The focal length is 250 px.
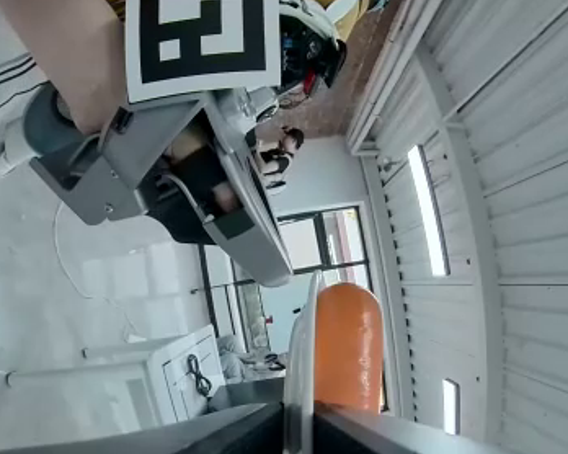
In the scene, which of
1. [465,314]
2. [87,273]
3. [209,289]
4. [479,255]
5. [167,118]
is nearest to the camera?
[167,118]

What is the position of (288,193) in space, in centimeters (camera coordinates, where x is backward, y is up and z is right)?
(-389.0, 52.3, 6.2)

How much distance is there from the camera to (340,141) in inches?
158.60

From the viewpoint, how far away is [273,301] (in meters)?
3.225

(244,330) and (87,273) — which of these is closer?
(87,273)

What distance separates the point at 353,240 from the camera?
3.853m

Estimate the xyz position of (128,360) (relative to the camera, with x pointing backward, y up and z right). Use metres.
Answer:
(-0.615, -0.386, -0.491)

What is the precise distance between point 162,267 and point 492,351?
308.9 centimetres

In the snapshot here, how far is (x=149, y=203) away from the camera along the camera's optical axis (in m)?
0.157

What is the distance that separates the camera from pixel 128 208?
147 mm

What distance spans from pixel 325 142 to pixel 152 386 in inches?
159.85

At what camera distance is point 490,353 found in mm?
1429

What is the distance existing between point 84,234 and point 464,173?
9.158 feet

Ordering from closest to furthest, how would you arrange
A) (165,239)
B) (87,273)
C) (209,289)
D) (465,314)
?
1. (87,273)
2. (465,314)
3. (165,239)
4. (209,289)

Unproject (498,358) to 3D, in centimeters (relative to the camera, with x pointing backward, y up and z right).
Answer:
(-141.4, -98.1, 177.6)

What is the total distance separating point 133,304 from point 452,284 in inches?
116.34

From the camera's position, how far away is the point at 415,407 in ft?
9.432

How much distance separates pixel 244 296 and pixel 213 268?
58.6cm

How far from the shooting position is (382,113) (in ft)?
10.869

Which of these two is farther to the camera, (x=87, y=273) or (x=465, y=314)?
(x=465, y=314)

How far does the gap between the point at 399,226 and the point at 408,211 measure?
366 mm

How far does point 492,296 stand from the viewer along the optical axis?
1.532 metres

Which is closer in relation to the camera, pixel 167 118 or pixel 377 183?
pixel 167 118
